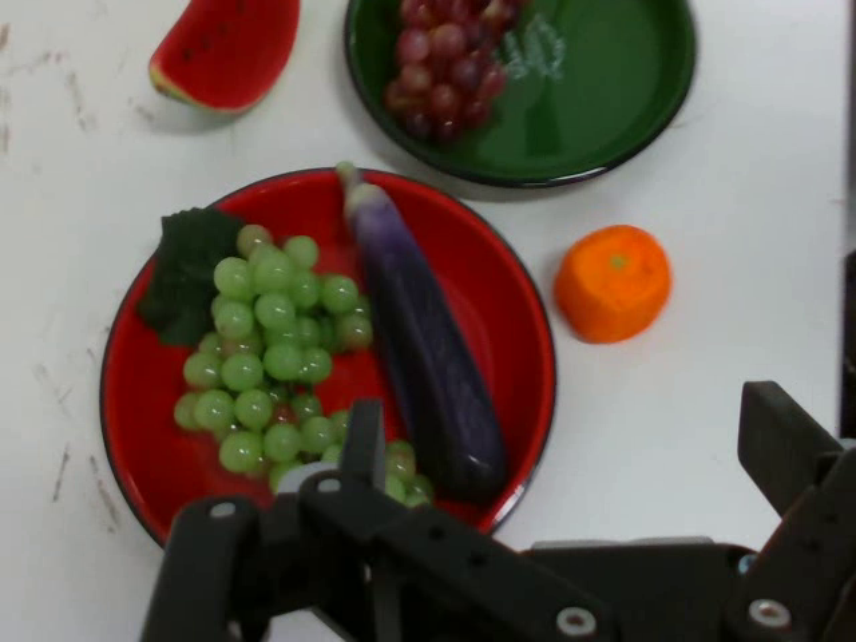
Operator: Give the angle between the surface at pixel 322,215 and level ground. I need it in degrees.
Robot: 55
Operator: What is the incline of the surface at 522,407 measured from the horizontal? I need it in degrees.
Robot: 56
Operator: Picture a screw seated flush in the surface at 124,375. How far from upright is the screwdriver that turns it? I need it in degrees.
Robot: 58
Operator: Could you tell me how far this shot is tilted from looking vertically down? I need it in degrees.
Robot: 20
